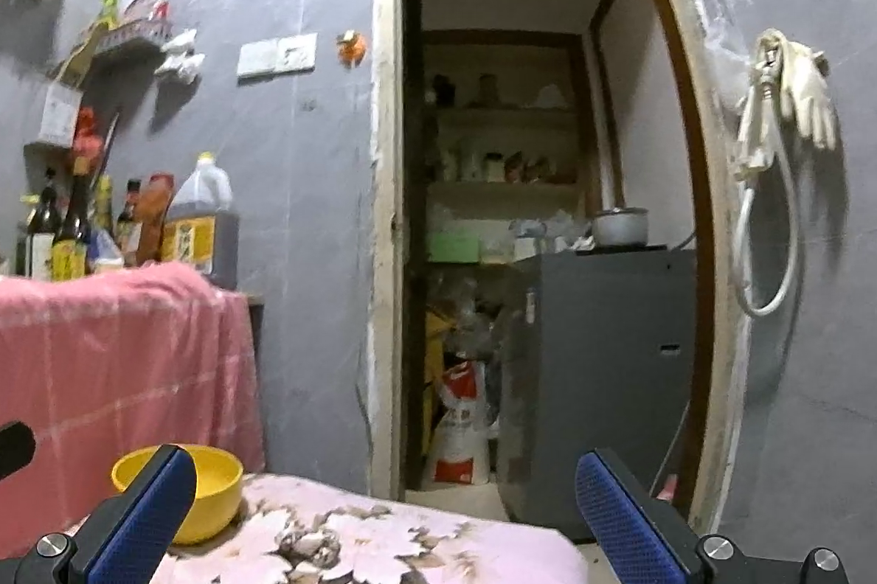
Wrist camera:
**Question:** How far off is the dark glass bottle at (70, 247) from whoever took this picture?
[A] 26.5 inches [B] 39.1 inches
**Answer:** A

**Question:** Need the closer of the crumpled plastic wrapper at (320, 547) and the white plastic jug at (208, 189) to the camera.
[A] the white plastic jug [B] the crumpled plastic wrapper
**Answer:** B

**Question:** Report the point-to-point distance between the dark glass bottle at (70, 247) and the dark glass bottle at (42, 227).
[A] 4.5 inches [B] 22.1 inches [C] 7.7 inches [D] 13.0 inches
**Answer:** A

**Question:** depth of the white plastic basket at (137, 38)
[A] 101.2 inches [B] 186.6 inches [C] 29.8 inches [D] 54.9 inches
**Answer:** C

